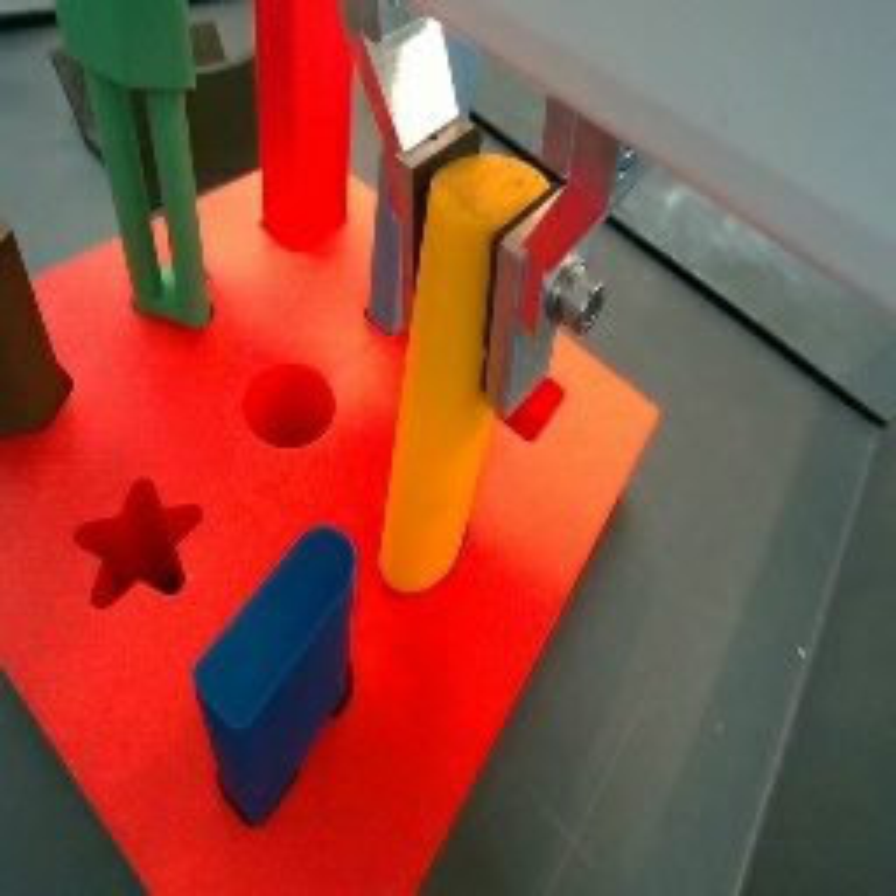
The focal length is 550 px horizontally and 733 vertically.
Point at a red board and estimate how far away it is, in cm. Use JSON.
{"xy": [439, 673], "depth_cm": 17.1}
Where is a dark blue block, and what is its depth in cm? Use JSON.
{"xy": [278, 670], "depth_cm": 11.2}
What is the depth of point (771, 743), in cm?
23.3
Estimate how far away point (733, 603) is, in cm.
26.8
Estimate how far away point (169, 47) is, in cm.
16.7
